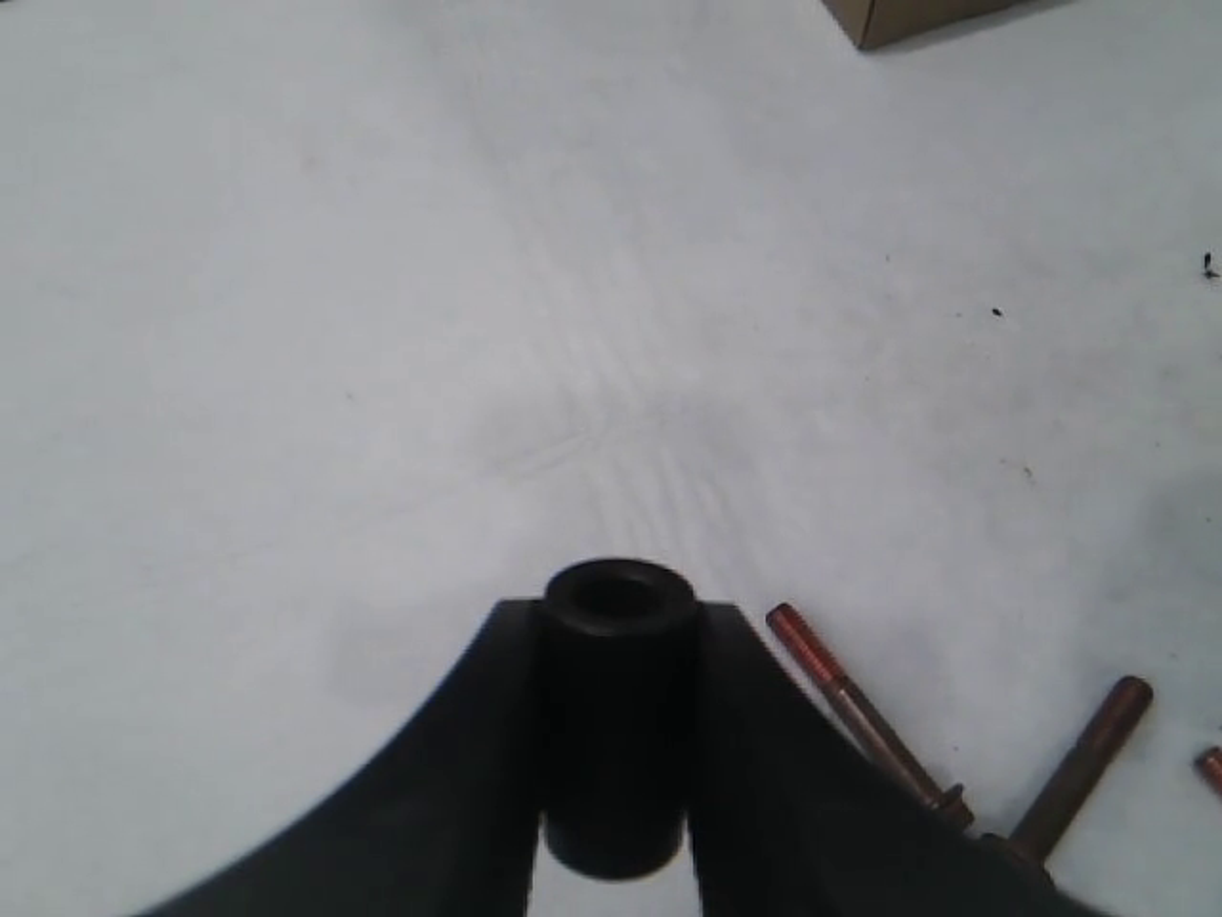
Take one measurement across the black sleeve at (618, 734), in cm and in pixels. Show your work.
Physical size ≈ 3.8 cm
Edge pixels: (613, 880), (625, 559)
Size in pixels = √((625 - 613)² + (880 - 559)²) = 321 px
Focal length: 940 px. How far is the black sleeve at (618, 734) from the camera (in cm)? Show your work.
Depth = focal length × physical size / size in pixels = 940 × 3.8 / 321 = 11.1 cm
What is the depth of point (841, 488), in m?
0.30
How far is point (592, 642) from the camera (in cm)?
10.0
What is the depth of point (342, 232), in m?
0.36
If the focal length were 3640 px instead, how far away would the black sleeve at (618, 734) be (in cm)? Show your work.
Depth = focal length × physical size / size in pixels = 3640 × 3.8 / 321 = 43.1 cm
